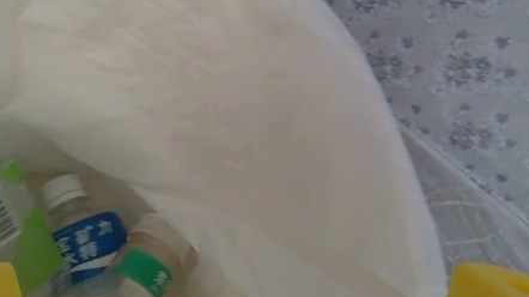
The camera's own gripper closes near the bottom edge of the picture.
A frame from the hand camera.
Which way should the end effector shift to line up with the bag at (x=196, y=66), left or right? For the bag at (x=196, y=66), it's left.
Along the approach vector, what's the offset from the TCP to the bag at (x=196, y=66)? Roughly 135 millimeters ahead of the tips.
